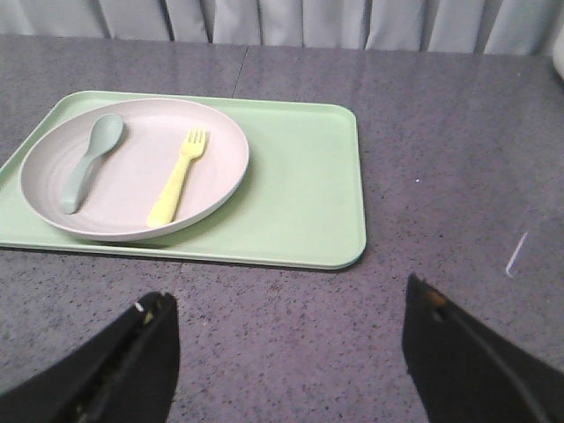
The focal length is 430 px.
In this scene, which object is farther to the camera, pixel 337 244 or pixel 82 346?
pixel 337 244

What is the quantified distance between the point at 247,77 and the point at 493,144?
344 mm

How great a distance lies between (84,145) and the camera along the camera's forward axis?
0.502 m

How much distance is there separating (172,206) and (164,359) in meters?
0.333

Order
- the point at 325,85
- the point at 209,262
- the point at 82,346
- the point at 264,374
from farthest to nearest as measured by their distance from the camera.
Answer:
the point at 325,85, the point at 209,262, the point at 264,374, the point at 82,346

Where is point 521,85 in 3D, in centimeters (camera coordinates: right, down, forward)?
(34.2, -16.4, 61.9)

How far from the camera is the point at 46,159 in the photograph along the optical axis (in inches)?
18.18

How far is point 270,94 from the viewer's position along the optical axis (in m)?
0.600

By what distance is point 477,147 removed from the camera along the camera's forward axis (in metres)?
0.510

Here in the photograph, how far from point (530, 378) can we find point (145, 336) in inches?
2.86

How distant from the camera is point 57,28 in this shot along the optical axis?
74.0 cm

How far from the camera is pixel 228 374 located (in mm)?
315

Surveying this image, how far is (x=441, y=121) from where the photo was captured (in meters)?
0.552

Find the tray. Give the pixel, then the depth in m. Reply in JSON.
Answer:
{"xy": [300, 185], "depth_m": 0.459}

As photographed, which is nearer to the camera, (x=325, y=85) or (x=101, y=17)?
(x=325, y=85)

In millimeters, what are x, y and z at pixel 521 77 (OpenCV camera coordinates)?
(352, -180, 637)

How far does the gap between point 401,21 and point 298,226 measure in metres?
0.429

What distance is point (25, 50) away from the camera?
2.271ft
